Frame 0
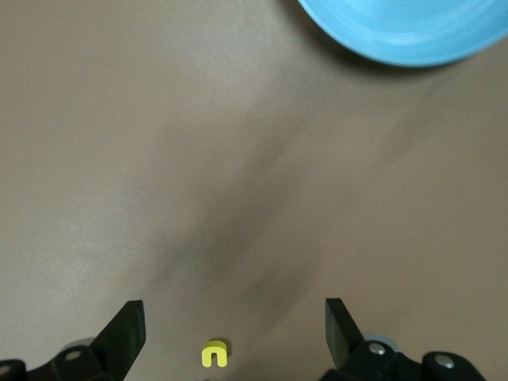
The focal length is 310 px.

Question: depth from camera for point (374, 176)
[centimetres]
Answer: Estimated at 24.7 cm.

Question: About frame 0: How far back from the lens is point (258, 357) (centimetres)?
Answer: Close to 29.8 cm.

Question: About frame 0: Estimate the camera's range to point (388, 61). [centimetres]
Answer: Around 19.6 cm.

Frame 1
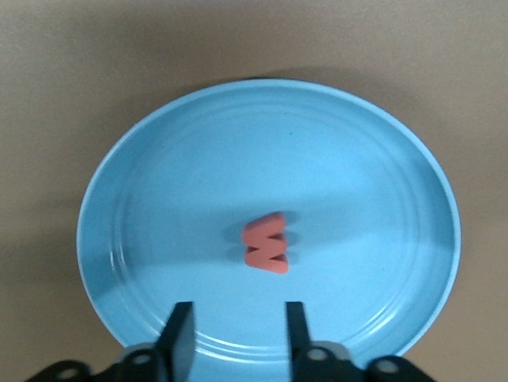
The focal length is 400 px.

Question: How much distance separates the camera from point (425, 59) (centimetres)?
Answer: It's about 18.3 cm away.

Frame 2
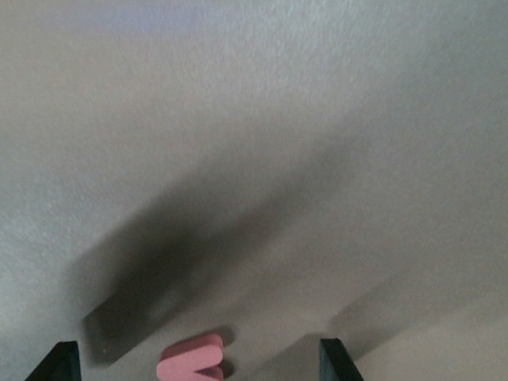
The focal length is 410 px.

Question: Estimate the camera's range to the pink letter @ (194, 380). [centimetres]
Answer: 14.6 cm.

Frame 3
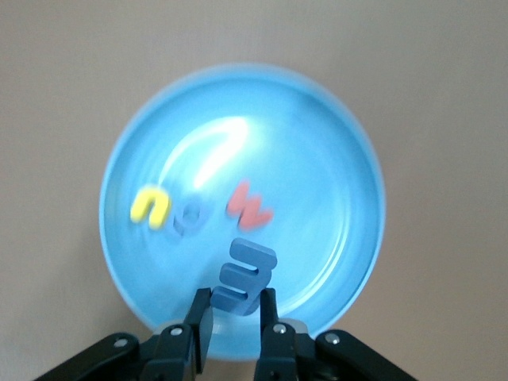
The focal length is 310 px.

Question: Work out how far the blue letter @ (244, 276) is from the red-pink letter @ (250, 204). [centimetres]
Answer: They're about 8.3 cm apart.

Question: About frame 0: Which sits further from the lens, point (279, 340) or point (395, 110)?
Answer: Point (279, 340) is farther.

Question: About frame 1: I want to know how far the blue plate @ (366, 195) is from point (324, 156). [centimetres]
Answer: Straight line: 3.2 cm.

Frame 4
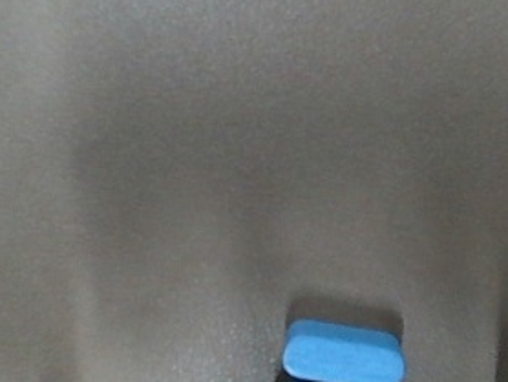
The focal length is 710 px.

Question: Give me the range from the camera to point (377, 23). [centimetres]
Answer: Around 13.0 cm.

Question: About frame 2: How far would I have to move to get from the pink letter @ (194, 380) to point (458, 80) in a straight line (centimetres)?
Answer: They're about 13.7 cm apart.

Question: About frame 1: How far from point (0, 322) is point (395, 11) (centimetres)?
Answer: Around 29.4 cm, point to point.

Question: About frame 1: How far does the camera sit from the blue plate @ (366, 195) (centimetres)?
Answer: Looks like 20.9 cm.

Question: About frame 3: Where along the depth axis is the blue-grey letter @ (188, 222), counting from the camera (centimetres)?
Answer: Roughly 21.7 cm.

